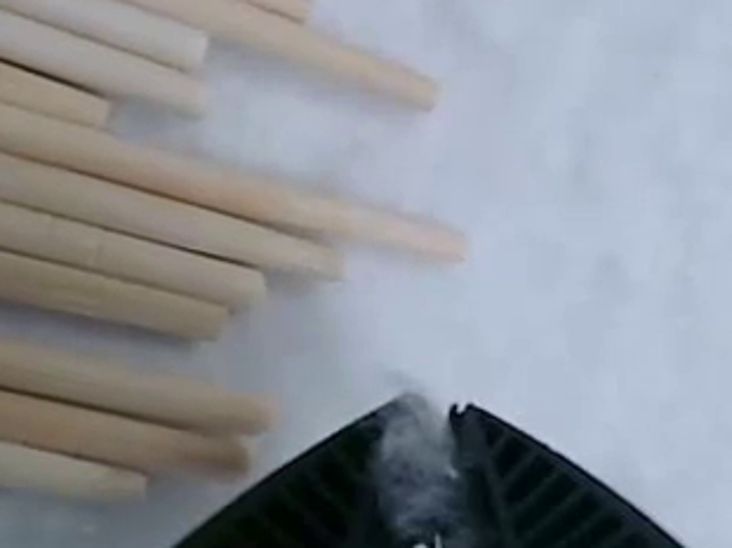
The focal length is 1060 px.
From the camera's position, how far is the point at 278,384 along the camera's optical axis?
14.4cm

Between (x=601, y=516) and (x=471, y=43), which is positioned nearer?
(x=601, y=516)

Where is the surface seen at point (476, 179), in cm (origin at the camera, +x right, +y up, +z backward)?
(1.6, 1.4, -15.2)

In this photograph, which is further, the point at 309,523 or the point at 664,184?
the point at 664,184

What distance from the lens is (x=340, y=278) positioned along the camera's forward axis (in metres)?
0.148

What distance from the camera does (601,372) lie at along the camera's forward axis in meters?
0.154

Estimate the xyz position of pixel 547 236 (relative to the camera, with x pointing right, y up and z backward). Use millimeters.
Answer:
(27, 6, -154)

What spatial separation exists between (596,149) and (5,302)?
8.4 centimetres

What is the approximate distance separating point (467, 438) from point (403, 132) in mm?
47

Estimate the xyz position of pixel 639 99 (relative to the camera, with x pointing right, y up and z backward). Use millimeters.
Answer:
(42, 27, -160)

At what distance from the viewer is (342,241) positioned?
148 mm

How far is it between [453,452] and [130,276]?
0.046 meters

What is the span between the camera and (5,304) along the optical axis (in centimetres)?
13.8

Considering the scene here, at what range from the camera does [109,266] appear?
0.450 ft

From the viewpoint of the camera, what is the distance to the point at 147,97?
0.141m

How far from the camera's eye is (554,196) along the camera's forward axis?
0.155m

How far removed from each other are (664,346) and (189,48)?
0.080 meters

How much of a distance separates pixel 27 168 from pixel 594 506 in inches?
3.12

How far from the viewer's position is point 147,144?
5.63 inches

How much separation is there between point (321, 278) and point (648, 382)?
2.03 inches
